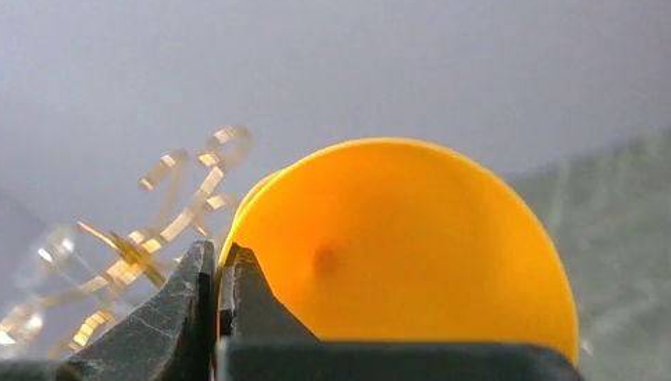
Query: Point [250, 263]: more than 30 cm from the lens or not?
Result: no
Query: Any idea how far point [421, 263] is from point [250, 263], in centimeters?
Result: Roughly 7.6 cm.
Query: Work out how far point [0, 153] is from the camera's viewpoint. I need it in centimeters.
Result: It's roughly 88.9 cm from the lens.
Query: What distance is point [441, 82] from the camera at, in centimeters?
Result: Close to 69.6 cm.
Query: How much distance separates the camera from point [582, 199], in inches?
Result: That's 27.2 in.
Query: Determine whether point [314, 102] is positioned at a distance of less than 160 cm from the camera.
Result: yes
